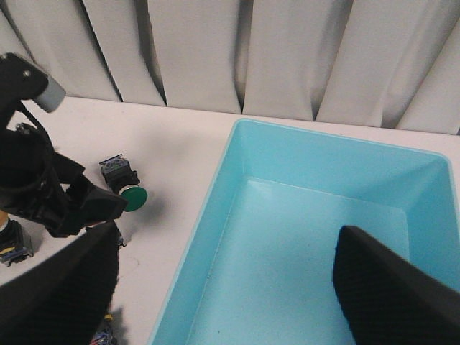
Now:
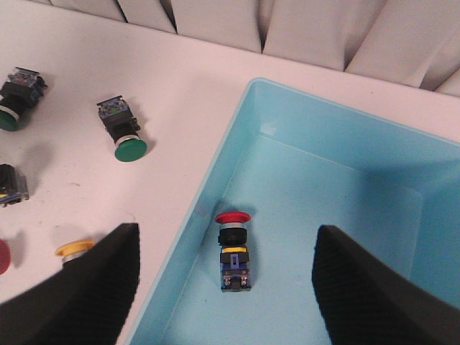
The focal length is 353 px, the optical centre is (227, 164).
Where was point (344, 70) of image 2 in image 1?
[314, 120]
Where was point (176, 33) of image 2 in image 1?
[166, 106]
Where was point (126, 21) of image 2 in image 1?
[122, 101]
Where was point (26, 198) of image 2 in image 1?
[31, 255]
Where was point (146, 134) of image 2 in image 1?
[145, 186]
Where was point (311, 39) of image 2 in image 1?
[282, 94]
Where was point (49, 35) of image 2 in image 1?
[52, 117]
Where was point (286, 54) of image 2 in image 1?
[262, 112]
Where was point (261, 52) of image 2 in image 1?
[241, 113]
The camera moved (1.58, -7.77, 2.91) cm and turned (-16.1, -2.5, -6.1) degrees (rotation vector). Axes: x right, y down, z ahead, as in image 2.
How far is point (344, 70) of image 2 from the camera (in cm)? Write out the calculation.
Match in image 1: (314, 120)
Lens distortion: small
Corrected for the turn = (314, 120) rotated by (16.1, 2.5, 6.1) degrees = (348, 23)
Disparity in y = 23 - 70 = -47 px
Pixels from centre = 23 - 164 = -141 px
Depth = (focal length · move down - pixels from centre · move ahead) / disparity = (353 · (-7.77) - (-141) · 2.91) / (-47) = (-2742.81 - (-410.31)) / (-47) = -2332.5 / (-47) = 49.6 cm
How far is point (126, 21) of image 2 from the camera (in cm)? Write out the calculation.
Match in image 1: (122, 101)
Lens distortion: small
Corrected for the turn = (122, 101) rotated by (16.1, 2.5, 6.1) degrees = (142, -20)
Disparity in y = -20 - 21 = -41 px
Pixels from centre = -20 - 164 = -184 px
Depth = (focal length · move down - pixels from centre · move ahead) / disparity = (353 · (-7.77) - (-184) · 2.91) / (-41) = (-2742.81 - (-535.44)) / (-41) = -2207.37 / (-41) = 53.8 cm
